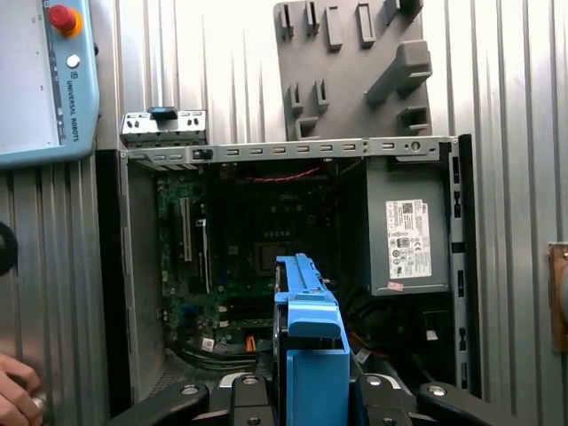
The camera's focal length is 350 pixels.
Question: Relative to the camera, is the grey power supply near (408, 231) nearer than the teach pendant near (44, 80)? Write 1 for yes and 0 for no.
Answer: 1

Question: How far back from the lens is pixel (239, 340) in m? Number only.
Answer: 0.475

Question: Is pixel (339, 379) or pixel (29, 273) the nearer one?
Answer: pixel (339, 379)

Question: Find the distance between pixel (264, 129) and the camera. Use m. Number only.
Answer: 0.501

